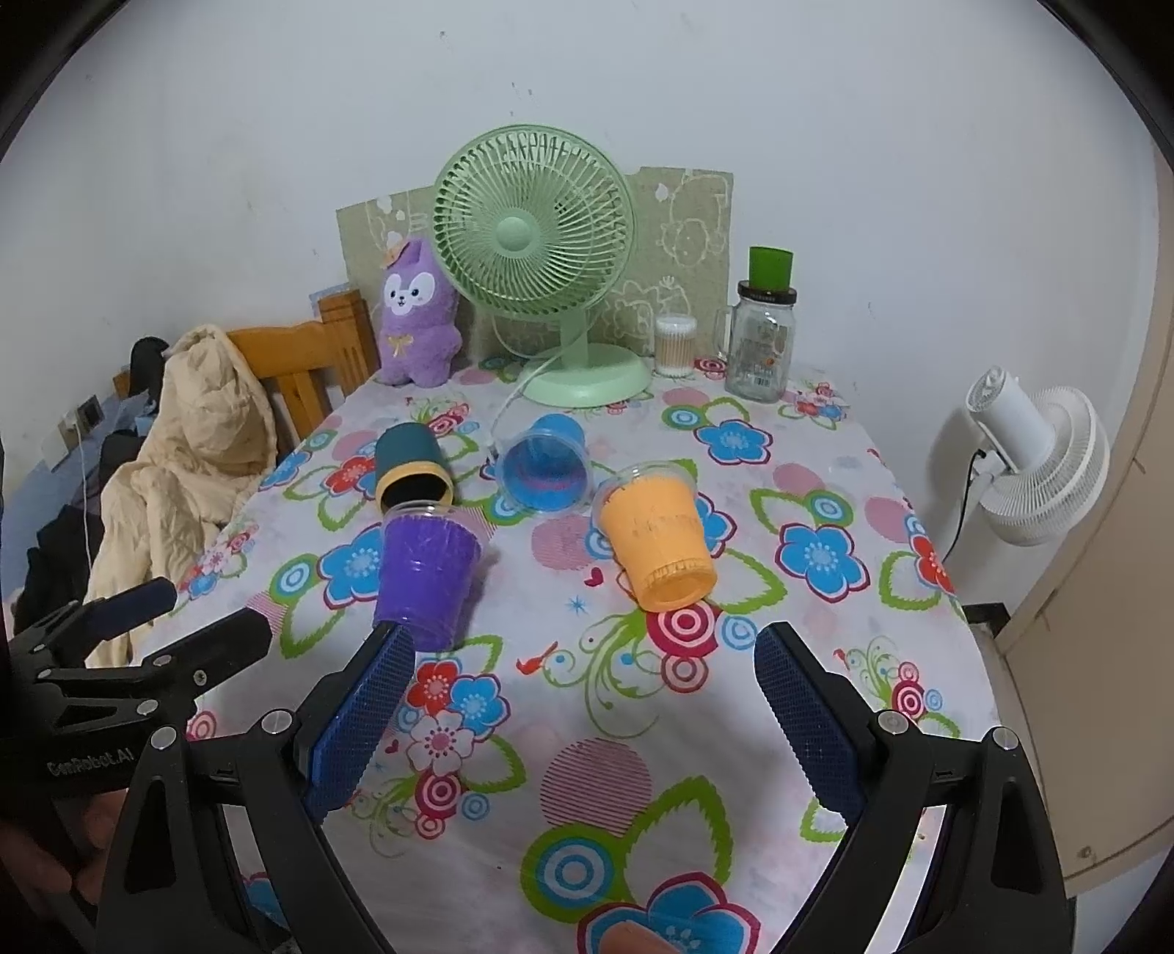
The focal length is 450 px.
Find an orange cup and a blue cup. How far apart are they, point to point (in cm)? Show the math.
Orange cup: at (646, 511), depth: about 28.3 cm
Blue cup: at (544, 468), depth: about 38.1 cm
Difference in the image plane: about 8.0 cm
Depth difference = 38.1 - 28.3 = 9.8 cm
Distance = sqrt(difference in the image plane^2 + depth difference^2) = sqrt(8.0^2 + 9.8^2) = 12.7 cm
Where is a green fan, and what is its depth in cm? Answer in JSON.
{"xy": [532, 210], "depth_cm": 35.4}
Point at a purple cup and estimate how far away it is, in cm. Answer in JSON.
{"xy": [430, 551], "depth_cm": 26.6}
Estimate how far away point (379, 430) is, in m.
0.518
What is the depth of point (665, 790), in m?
0.201
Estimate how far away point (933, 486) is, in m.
0.706
